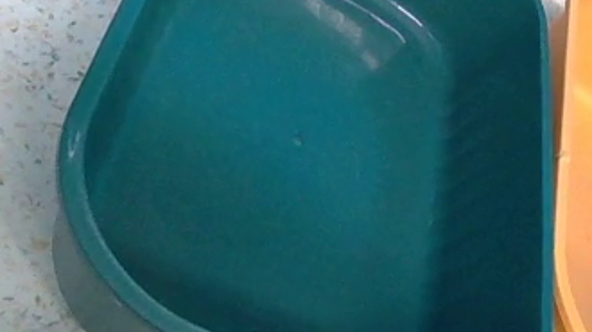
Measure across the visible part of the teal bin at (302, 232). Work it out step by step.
Real span ≈ 16.2 cm
Edges: (110, 28), (552, 239)
Span in the image = √((552 − 110)² + (239 − 28)²) = 490 px
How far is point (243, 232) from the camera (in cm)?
25.6
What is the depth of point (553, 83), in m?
0.321
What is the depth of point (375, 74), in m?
0.335
